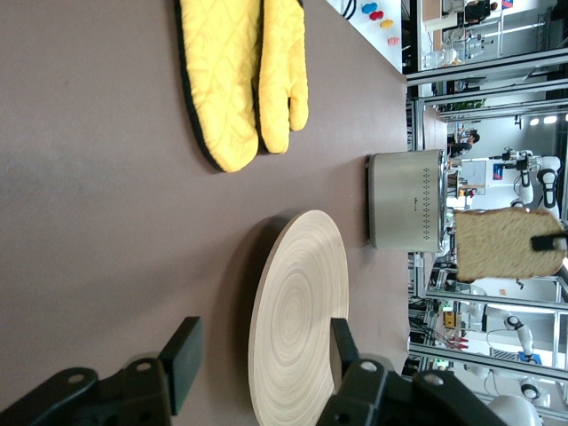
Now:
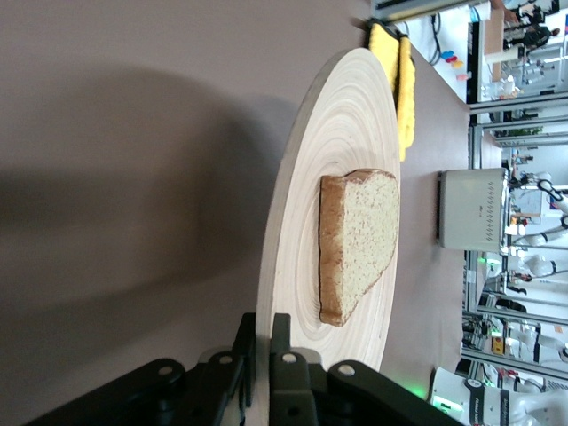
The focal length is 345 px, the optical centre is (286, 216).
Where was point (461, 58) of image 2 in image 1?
[389, 15]
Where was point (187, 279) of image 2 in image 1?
out of view
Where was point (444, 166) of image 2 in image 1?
[373, 148]
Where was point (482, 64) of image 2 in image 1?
[421, 32]
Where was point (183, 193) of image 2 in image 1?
out of view
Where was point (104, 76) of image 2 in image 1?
out of view
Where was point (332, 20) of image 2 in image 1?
out of view
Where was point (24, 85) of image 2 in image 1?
out of view
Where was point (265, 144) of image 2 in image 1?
out of view
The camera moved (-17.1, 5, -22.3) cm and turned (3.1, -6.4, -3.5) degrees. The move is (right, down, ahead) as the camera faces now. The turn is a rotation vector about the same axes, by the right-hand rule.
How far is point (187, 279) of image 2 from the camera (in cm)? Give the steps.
Match in image 1: out of view, so can't triangulate
Depth ≈ 26.4 cm
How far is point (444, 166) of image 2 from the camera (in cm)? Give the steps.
Match in image 1: (373, 148)
Lens distortion: small
With the camera's turn undone = (373, 148) rotated by (-3.1, 6.4, 3.5) degrees = (418, 172)
Shift in x = 418 − 444 = -26 px
Pixels from centre = 418 − 286 = 132 px
Depth = (focal length × move right − pixels from centre × move ahead) / shift = (345 × (-17.1) − 132 × (-22.3)) / (-26) = (-5899.5 − (-2943.6)) / (-26) = -2955.9 / (-26) = 113.7 cm
